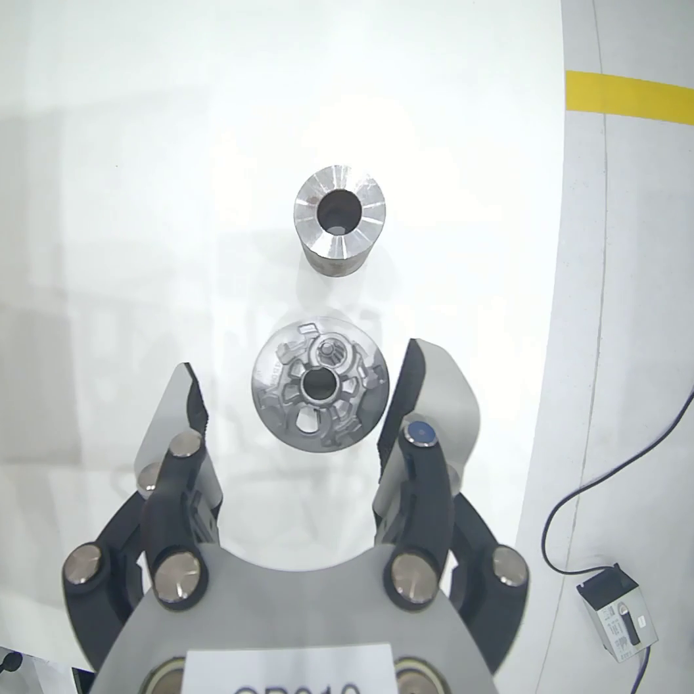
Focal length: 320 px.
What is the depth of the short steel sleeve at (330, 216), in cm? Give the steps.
Physical span ≈ 3.7 cm
Edges: (295, 199), (376, 239)
Span in pixels = √((376 − 295)² + (239 − 199)²) = 90 px
Distance = focal length × physical span / span in pixels = 320 × 3.7 / 90 = 13.2 cm
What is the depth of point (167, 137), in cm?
17.9
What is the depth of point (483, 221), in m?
0.170
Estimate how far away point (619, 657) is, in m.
0.648
